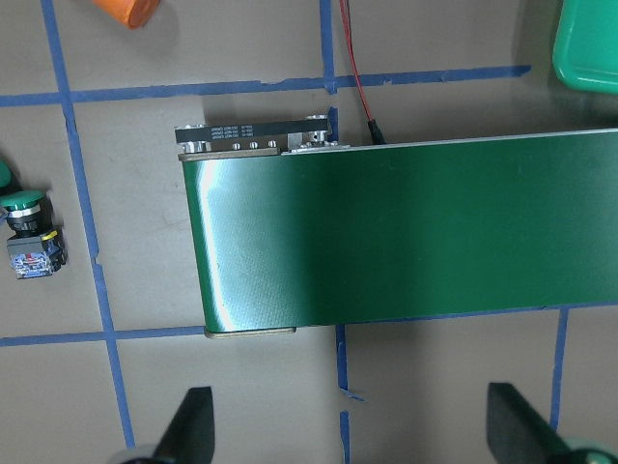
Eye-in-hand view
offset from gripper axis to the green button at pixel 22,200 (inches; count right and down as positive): [-10.6, -2.4]
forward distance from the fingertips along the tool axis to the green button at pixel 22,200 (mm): 241
